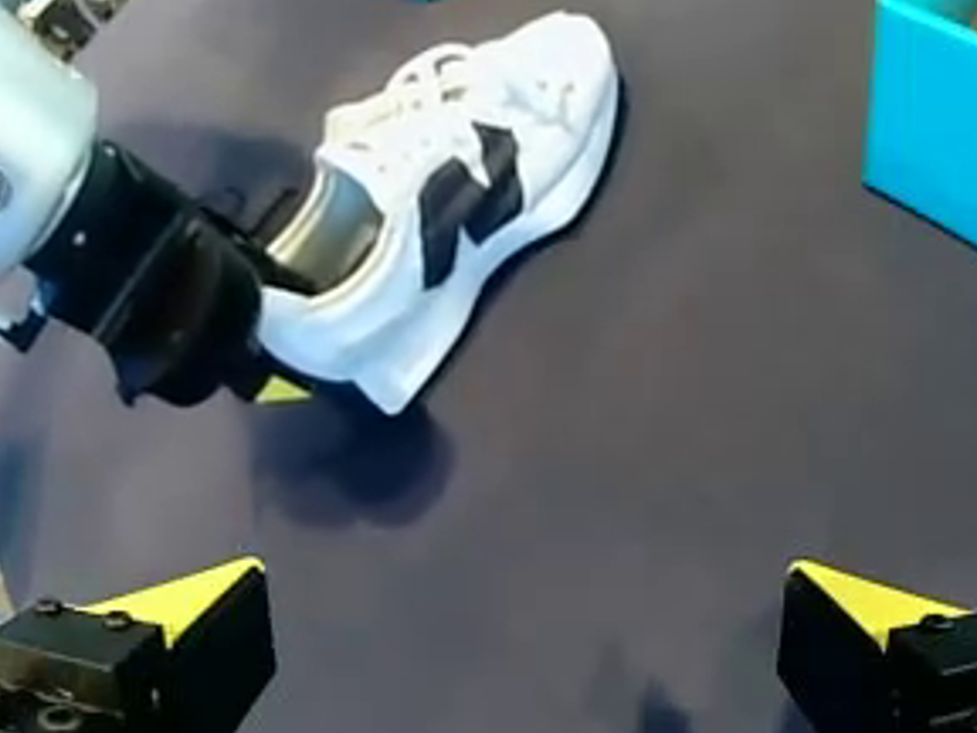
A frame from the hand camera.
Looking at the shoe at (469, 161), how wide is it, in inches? The breadth of the shoe at (469, 161) is about 5.1 inches.
